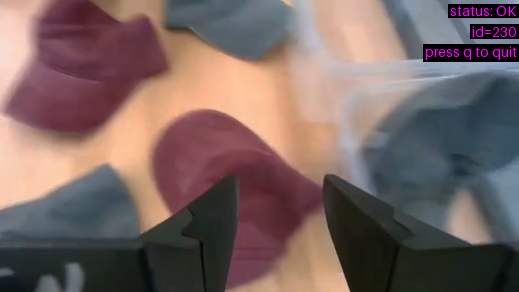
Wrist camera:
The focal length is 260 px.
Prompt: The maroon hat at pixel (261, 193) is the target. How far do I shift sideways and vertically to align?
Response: Left 0.010 meters and down 0.102 meters

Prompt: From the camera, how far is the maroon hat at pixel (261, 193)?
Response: 0.306 meters

